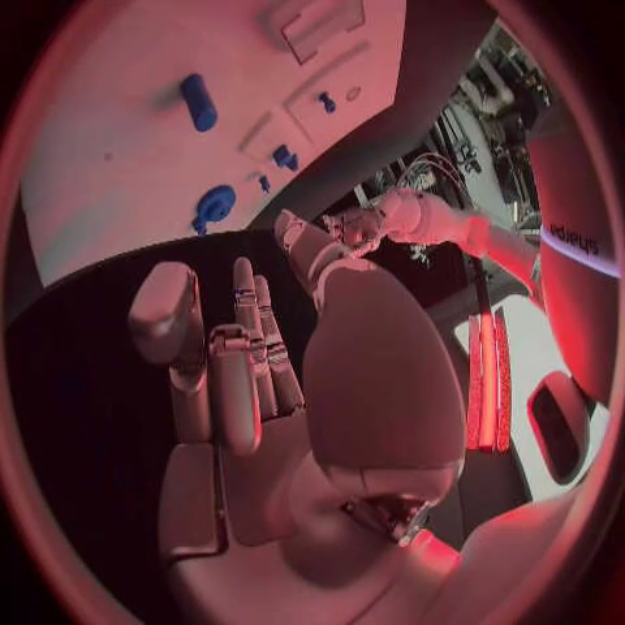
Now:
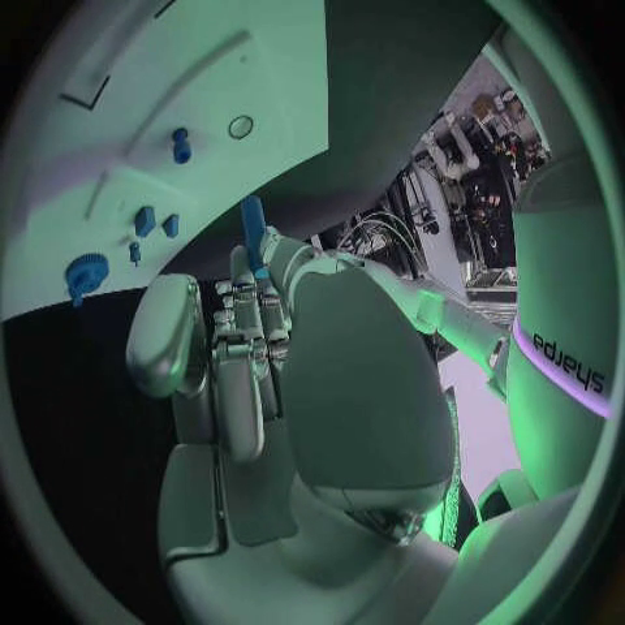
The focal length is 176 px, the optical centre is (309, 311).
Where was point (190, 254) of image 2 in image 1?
[283, 196]
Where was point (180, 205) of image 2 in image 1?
[302, 145]
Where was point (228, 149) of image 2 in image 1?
[343, 107]
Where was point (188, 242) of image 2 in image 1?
[288, 182]
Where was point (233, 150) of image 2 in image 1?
[345, 107]
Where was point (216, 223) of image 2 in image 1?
[311, 165]
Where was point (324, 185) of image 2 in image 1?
[386, 131]
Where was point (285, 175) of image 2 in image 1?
[364, 125]
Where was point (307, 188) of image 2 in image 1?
[374, 134]
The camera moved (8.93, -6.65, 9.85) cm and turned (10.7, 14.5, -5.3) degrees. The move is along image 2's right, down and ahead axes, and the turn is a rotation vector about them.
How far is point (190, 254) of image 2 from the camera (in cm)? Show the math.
Same point in image 1: (283, 196)
Lens distortion: too large to triangulate
Depth by eye ≈ 28.6 cm
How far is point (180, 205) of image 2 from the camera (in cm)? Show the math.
Same point in image 1: (302, 145)
Lens distortion: too large to triangulate
Depth by eye ≈ 15.1 cm
